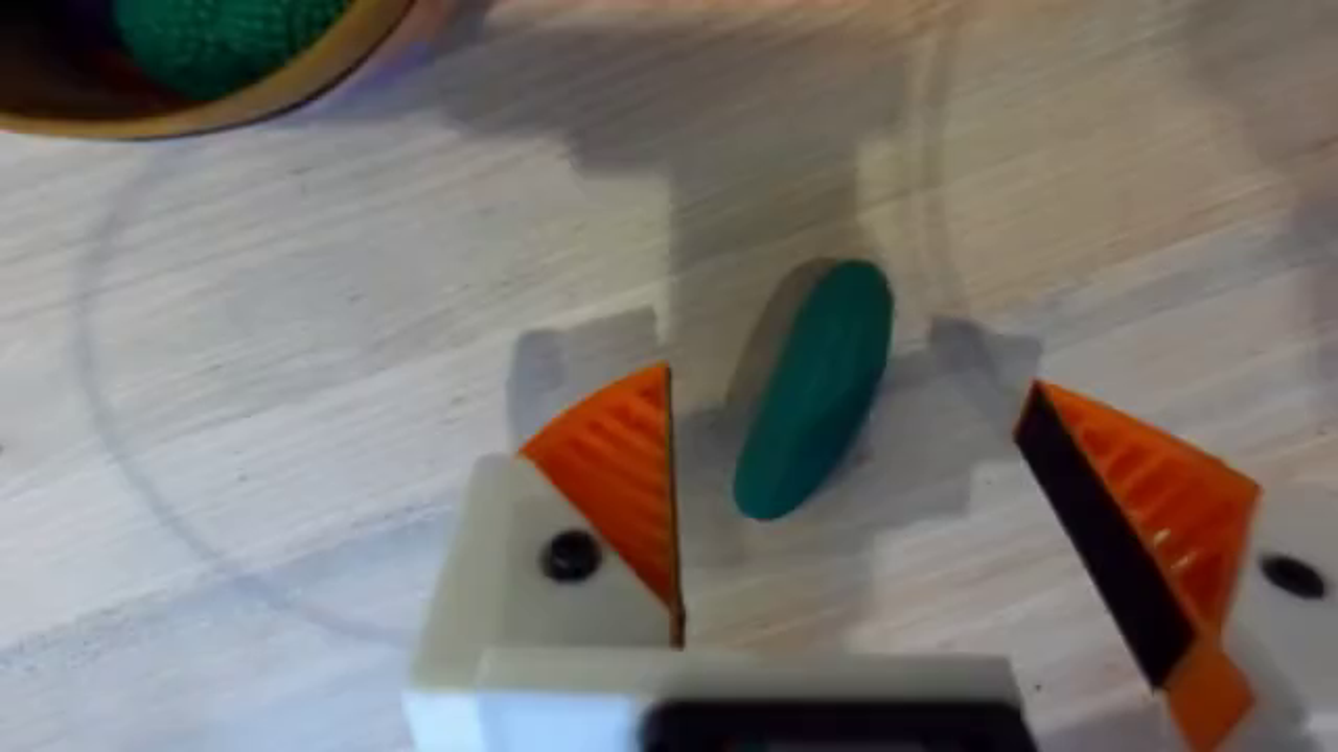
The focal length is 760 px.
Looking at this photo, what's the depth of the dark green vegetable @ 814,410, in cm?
Approx. 23.4 centimeters
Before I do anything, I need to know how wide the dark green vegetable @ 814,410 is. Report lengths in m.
Approx. 0.031 meters
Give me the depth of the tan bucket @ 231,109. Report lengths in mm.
Approx. 133 millimeters
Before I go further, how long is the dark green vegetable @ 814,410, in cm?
Approx. 8.8 centimeters
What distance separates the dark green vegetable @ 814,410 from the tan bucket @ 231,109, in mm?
Approx. 168 millimeters
